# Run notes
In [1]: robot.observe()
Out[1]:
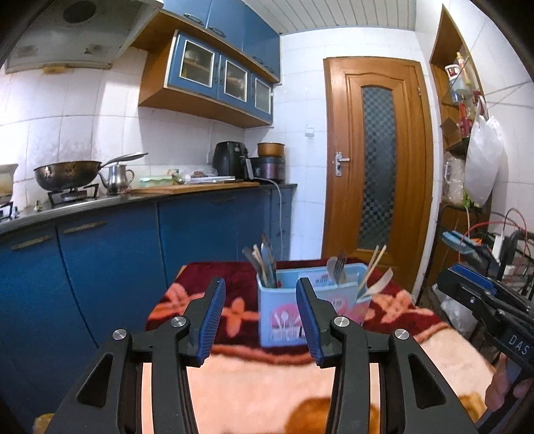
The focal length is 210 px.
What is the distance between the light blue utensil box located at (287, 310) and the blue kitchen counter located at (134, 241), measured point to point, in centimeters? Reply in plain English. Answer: My estimate is 58 centimetres.
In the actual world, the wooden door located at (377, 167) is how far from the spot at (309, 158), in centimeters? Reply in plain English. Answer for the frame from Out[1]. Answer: About 56 centimetres, straight-line.
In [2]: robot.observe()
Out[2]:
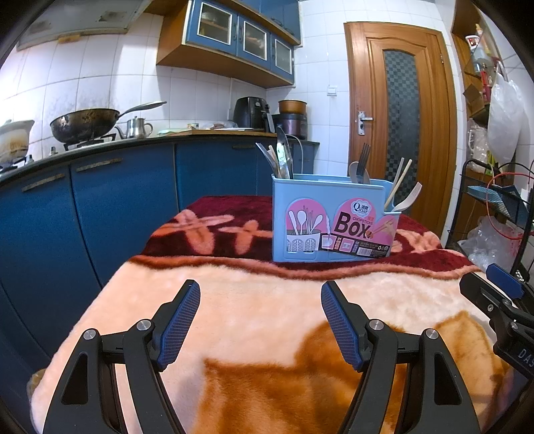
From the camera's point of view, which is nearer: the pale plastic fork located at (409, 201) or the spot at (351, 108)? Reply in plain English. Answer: Closer: the pale plastic fork located at (409, 201)
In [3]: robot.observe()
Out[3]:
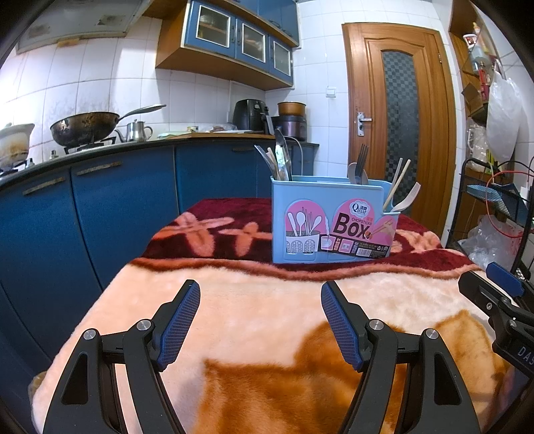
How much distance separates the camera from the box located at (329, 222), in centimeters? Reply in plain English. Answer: About 25 centimetres.
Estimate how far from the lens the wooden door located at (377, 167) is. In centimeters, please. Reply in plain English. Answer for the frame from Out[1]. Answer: 129 centimetres from the camera.
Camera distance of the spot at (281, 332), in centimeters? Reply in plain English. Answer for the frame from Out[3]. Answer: Roughly 16 centimetres from the viewpoint.
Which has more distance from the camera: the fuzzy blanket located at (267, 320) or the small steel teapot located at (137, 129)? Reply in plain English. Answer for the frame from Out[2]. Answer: That's the small steel teapot.
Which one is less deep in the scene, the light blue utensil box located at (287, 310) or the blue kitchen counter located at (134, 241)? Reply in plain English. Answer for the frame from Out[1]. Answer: The light blue utensil box.
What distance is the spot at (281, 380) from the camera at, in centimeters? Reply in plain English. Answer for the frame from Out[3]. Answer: Looks like 12 centimetres.
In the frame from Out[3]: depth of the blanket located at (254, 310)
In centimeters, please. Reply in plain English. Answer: Somewhere near 19 centimetres.
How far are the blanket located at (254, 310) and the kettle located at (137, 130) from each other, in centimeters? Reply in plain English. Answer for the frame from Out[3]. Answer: About 108 centimetres, straight-line.
